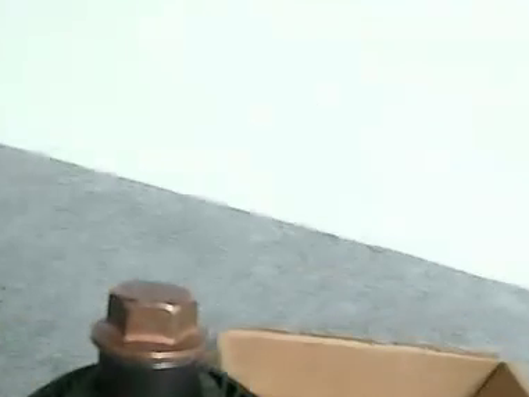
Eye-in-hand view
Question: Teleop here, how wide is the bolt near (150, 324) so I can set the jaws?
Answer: 1.7 centimetres

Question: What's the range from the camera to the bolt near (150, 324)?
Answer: 11.2 centimetres

